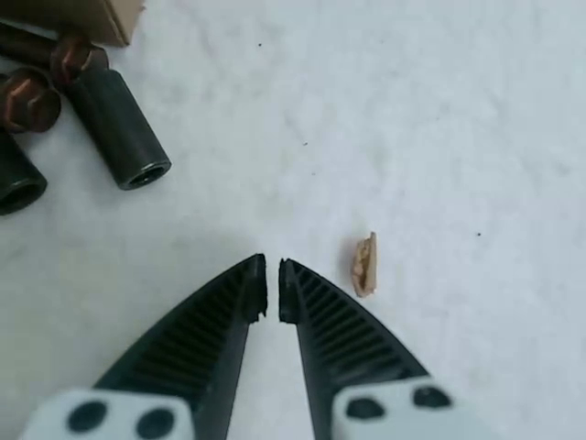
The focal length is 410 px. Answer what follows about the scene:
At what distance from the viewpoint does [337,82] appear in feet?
0.506

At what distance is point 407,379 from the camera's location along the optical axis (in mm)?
83

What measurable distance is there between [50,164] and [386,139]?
11.5 centimetres

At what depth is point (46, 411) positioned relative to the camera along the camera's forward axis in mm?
72

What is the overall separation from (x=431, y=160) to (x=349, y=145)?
0.105 feet

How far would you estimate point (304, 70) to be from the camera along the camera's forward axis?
15.3 centimetres

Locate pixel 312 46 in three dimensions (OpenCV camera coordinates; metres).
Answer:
(0.004, -0.065, 0.155)

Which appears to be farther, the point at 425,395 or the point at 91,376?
the point at 91,376

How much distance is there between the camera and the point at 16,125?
0.122 metres

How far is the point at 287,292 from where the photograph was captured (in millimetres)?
116

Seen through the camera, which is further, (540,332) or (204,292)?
(540,332)

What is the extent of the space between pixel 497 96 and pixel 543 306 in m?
0.083

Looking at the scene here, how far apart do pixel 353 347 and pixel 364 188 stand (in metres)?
0.070

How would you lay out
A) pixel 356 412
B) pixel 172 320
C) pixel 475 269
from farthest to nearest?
1. pixel 475 269
2. pixel 172 320
3. pixel 356 412

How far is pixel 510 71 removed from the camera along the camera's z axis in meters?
0.168

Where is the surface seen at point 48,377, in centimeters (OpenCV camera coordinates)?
(-7.6, 4.7, 12.4)

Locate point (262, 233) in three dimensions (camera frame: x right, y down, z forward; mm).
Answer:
(-14, 4, 141)

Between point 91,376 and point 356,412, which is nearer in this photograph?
point 356,412

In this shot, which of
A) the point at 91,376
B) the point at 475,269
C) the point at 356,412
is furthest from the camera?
the point at 475,269

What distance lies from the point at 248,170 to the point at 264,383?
0.233 ft

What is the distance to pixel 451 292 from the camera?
0.149 metres

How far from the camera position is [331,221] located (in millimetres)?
146

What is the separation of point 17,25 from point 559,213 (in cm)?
20.5
